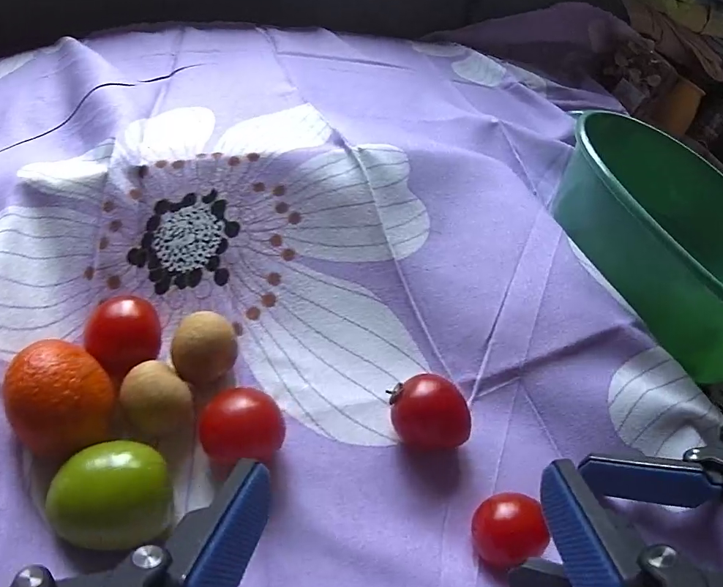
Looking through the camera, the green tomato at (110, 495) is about 0.103 m away.
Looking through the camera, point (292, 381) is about 0.172 m away.
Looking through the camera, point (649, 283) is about 0.180 m away.
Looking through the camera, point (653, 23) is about 0.544 m away.
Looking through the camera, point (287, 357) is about 0.178 m away.
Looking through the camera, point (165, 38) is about 0.374 m away.
